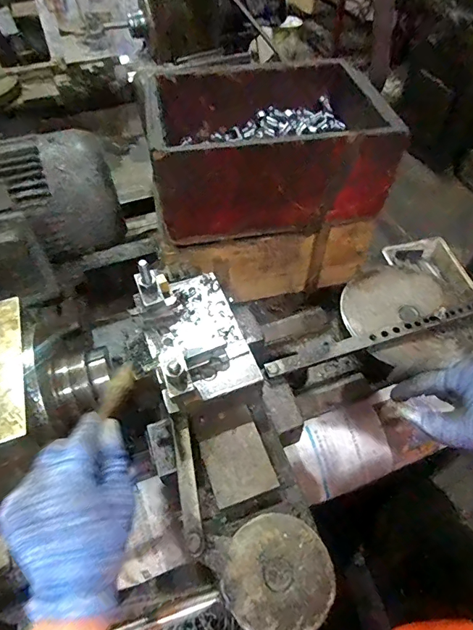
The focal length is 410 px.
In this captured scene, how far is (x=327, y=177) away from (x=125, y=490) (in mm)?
483

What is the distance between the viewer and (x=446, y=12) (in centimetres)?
185.3

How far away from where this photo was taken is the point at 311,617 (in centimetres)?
35.2

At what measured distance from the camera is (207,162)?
1.743 feet

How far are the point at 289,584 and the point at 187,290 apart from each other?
13.55 inches

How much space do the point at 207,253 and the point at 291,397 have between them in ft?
0.926

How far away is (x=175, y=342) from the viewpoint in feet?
1.623

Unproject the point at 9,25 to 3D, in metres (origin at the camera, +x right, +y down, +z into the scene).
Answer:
(-1.214, -1.546, 2.168)

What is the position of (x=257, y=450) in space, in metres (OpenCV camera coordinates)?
(0.023, 0.150, 0.453)

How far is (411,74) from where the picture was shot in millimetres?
2098

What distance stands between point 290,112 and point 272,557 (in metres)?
0.653

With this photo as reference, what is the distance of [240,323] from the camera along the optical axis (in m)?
0.574

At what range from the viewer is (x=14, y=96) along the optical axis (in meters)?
1.117

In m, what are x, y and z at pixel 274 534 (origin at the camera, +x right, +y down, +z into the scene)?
(0.037, 0.212, 0.392)

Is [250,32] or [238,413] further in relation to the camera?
[250,32]

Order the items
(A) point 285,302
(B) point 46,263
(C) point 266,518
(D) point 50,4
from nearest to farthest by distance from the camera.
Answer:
(C) point 266,518 < (B) point 46,263 < (A) point 285,302 < (D) point 50,4

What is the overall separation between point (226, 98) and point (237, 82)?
0.100 feet

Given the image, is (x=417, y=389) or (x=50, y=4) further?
(x=50, y=4)

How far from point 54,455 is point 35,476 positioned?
18mm

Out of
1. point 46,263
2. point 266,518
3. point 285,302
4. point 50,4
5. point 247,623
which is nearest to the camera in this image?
point 247,623

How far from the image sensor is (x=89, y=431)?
29.6 centimetres

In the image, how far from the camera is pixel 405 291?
60.7 centimetres

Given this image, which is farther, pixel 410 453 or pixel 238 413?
pixel 410 453
